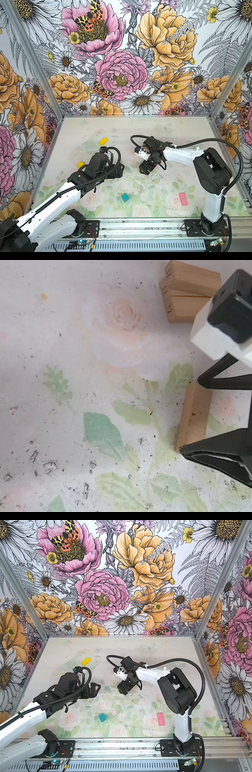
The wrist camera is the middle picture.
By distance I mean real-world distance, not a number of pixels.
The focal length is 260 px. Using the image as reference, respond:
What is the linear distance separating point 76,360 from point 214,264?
0.875ft

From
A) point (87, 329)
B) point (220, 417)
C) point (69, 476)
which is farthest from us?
point (220, 417)

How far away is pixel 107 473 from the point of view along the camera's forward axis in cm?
23.1

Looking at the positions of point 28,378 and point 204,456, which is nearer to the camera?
point 28,378

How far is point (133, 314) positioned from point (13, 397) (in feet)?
0.518

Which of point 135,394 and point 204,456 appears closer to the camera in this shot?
point 204,456

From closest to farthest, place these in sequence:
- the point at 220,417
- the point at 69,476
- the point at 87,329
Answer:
the point at 69,476
the point at 87,329
the point at 220,417

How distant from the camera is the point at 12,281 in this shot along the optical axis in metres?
0.243

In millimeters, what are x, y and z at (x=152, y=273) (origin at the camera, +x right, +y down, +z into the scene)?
(31, -127, 330)

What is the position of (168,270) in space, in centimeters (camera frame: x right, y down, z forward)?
(4.8, -12.4, 31.4)

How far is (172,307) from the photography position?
311 millimetres

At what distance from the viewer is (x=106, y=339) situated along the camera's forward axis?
0.893ft

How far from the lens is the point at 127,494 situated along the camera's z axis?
0.767 feet

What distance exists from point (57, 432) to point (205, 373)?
6.86 inches

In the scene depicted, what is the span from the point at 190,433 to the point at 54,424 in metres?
0.138

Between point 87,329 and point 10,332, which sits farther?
point 87,329

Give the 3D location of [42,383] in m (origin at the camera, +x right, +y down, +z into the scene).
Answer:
(-0.075, -0.002, 0.228)

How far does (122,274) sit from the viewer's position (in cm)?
30.8

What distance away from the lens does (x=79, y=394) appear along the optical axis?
241 mm

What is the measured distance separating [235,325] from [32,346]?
0.548 ft

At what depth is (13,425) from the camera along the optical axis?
0.207 meters

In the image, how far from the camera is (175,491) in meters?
0.258

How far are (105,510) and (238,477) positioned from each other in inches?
4.73
